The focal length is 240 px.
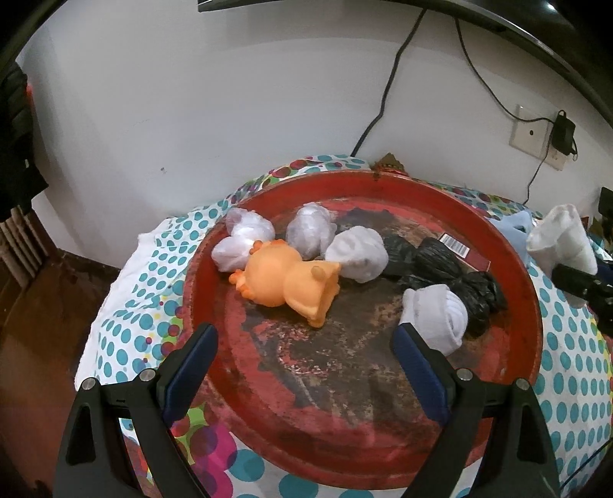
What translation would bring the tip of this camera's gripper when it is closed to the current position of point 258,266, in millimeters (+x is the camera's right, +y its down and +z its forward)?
(-34, -30, 39)

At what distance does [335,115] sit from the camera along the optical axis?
333 mm

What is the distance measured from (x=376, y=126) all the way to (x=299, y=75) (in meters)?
0.152

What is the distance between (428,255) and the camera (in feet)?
0.612

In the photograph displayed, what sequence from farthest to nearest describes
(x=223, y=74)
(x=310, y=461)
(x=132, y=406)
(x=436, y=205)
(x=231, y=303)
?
(x=223, y=74)
(x=436, y=205)
(x=231, y=303)
(x=310, y=461)
(x=132, y=406)

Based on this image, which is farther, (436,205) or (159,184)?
(159,184)

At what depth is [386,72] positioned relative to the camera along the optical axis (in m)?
0.260

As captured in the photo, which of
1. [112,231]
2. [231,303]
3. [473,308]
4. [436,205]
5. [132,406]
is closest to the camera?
[132,406]

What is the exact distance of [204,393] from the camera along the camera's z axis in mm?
109

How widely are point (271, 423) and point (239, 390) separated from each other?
0.033 meters

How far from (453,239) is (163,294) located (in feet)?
1.262

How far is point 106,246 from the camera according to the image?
31.85 inches

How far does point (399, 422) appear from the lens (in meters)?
0.123

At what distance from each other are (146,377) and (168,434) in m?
0.029

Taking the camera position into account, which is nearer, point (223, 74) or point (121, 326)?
point (121, 326)

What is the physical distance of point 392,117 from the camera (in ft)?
1.022

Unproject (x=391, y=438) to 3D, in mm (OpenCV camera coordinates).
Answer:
(57, 118, 116)

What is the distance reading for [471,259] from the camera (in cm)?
18.7

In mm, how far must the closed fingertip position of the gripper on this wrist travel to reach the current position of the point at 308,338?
51

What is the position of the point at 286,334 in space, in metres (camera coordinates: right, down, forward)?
(-0.015, 0.058, 0.177)

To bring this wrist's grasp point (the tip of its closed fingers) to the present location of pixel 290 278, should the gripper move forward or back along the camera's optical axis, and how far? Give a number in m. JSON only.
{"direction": "forward", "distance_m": 0.032}

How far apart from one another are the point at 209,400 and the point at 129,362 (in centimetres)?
25.3

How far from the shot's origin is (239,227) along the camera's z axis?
0.210m

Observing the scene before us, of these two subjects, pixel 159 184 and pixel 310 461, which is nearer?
pixel 310 461

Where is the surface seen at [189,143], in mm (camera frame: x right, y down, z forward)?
(-246, -248, 412)

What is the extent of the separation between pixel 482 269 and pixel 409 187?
0.148 metres

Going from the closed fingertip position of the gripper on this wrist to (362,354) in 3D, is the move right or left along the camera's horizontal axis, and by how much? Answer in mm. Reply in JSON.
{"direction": "right", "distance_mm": 43}
